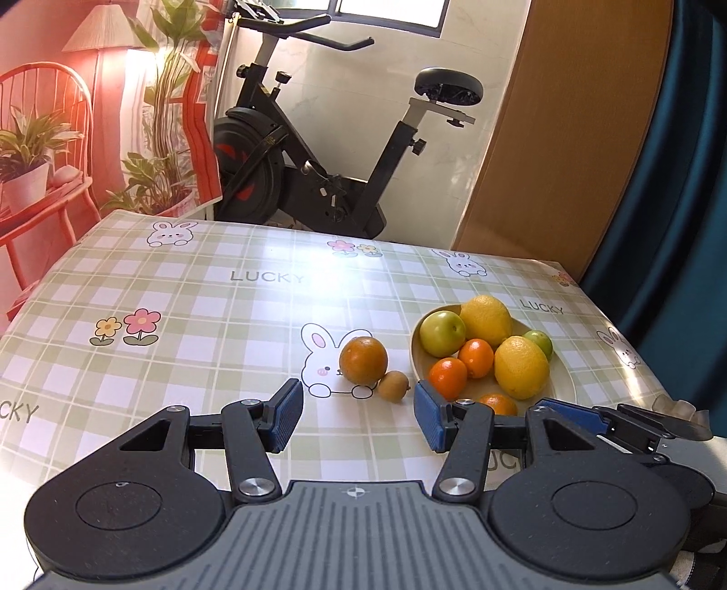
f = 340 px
Operator: Which is further off, the surface at [449, 101] or the surface at [390, 118]? Format: JSON
Robot: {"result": "surface at [390, 118]"}
Operator: If I'm looking through this camera, how far away is the surface at [115, 494], in centimeters? Format: JSON
Robot: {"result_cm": 4.8}
Operator: Report the depth value at the surface at [455, 216]. Measure in centimeters. Format: JSON
Robot: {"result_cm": 142.7}
Operator: What distance is the surface at [106, 335] from the camera at, in centimeters? Format: JSON
Robot: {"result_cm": 26.9}
Operator: Between the surface at [115, 494] and the surface at [106, 335], how far is it, in centimeters? Format: JSON
Robot: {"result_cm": 29.7}
Operator: If you measured straight from the surface at [449, 101] to the surface at [448, 426] with a ruler, what would you get, in centimeters? Format: JSON
Robot: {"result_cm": 98.5}
